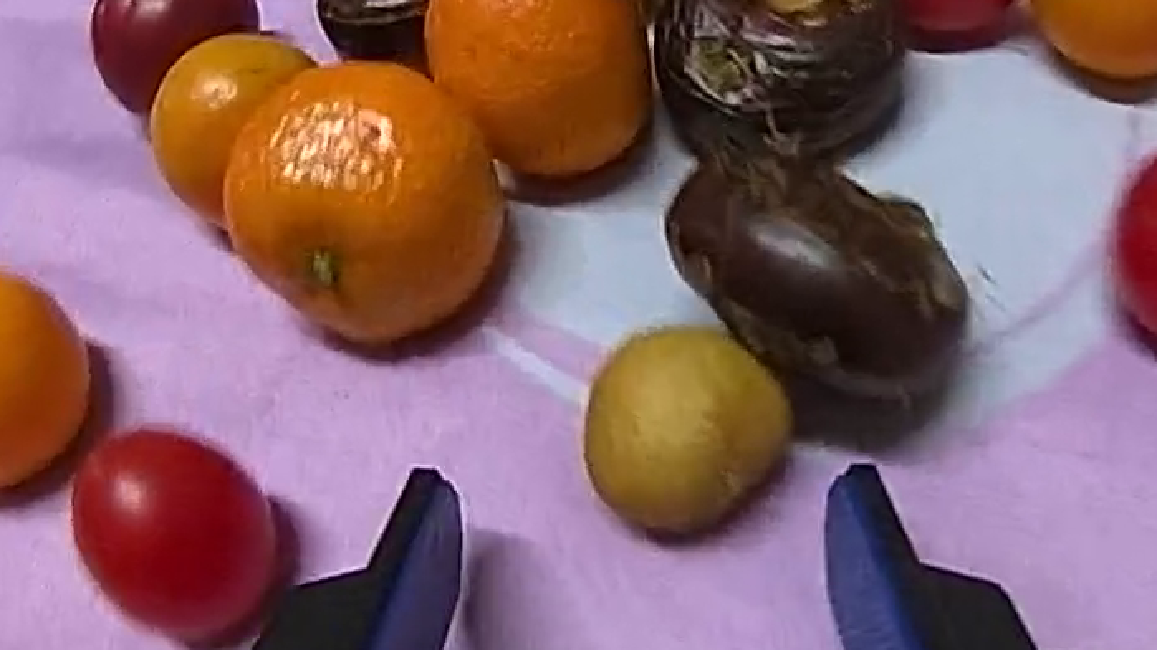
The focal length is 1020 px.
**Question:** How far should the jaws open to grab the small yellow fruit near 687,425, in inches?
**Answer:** 1.0 in

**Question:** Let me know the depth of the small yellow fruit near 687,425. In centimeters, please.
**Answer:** 11.9 cm

